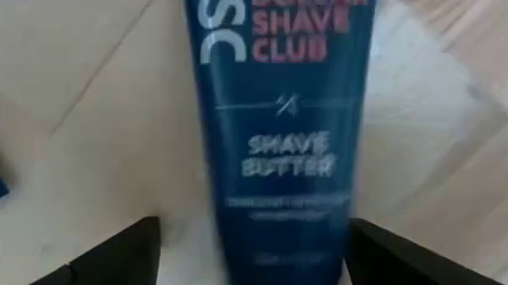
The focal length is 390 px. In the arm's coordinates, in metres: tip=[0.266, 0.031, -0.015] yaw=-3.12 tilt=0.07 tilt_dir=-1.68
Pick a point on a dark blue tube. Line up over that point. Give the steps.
Dark blue tube: at (278, 153)
Where the gripper would land: (252, 232)
Offset right in the picture ≈ 0.004 m
Offset up in the picture ≈ 0.027 m
Picture right, in the arm's axes = (cos(yaw), sin(yaw)) = (cos(-3.12), sin(-3.12)) = (-1.000, -0.022)
Picture up, in the arm's axes = (-sin(yaw), cos(yaw)) = (0.022, -1.000)
Move = offset right × picture right + offset up × picture up = 0.004 × (-1.000, -0.022) + 0.027 × (0.022, -1.000) = (-0.003, -0.027) m
New position = tip + move = (0.266, 0.031) + (-0.003, -0.027) = (0.263, 0.004) m
Distance to move = √((-0.003)² + (-0.027)²) = 0.027 m
Lined up to begin with (within 0.02 m)? 0.027 ≥ 0.02, so no
